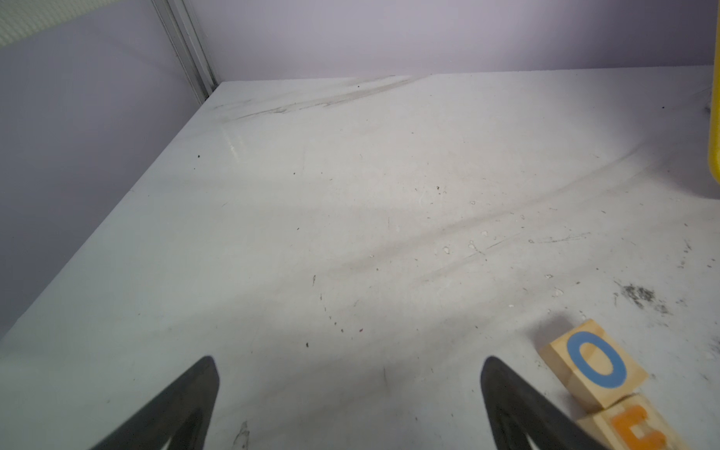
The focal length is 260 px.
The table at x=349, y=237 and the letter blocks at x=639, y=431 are 171 mm apart.
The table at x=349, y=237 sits 203 mm from the camera.
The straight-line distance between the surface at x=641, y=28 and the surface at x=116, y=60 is 619 mm.
